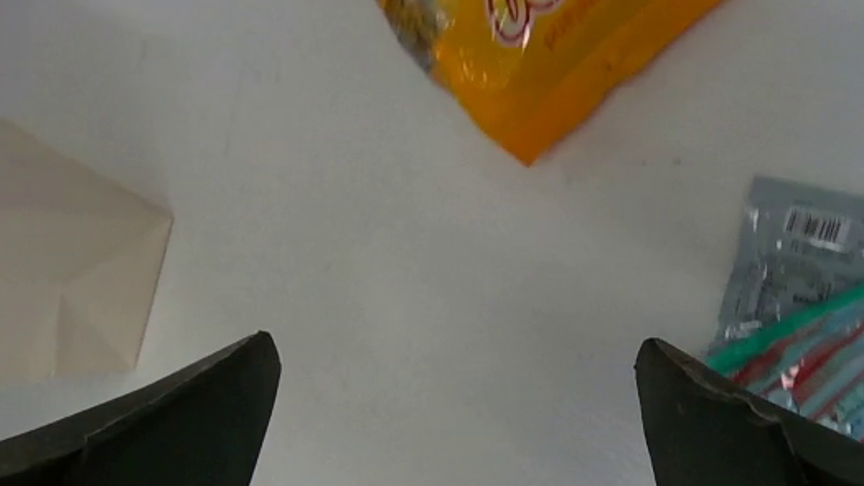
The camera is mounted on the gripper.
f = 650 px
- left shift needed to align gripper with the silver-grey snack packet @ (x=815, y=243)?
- no
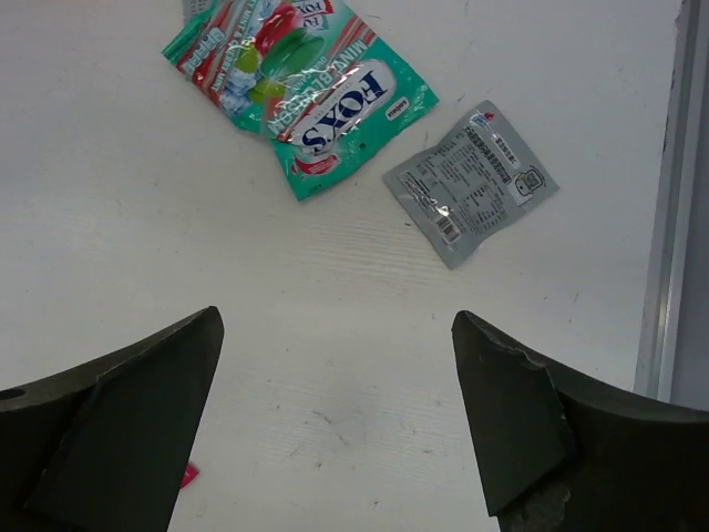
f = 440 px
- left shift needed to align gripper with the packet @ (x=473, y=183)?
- no
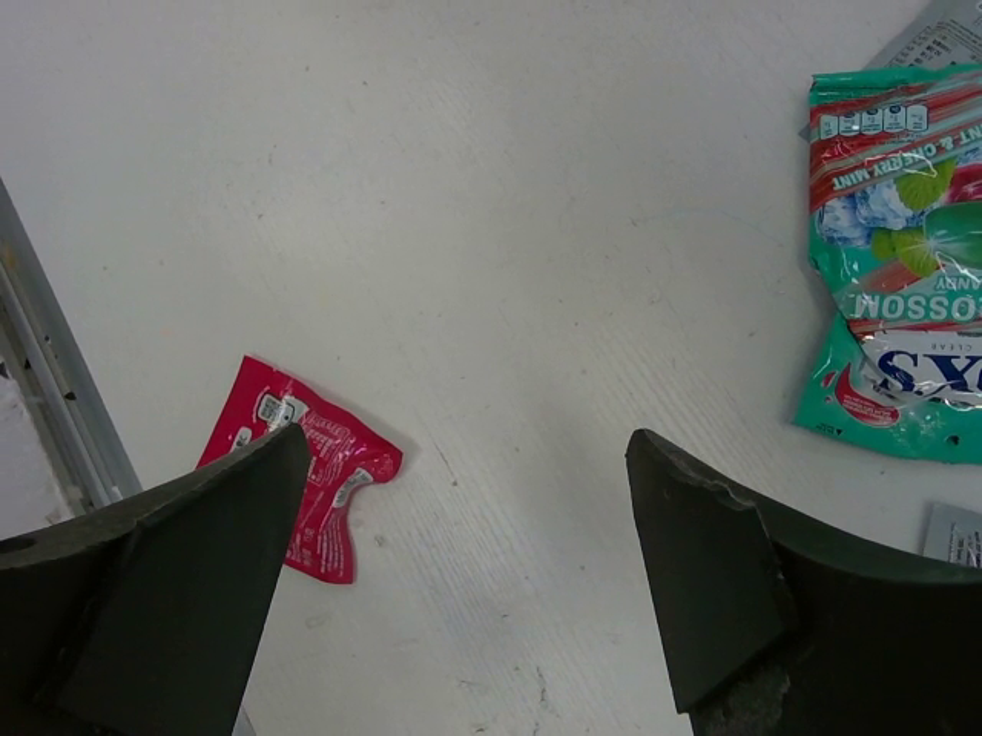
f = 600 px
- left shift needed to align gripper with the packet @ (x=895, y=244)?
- no
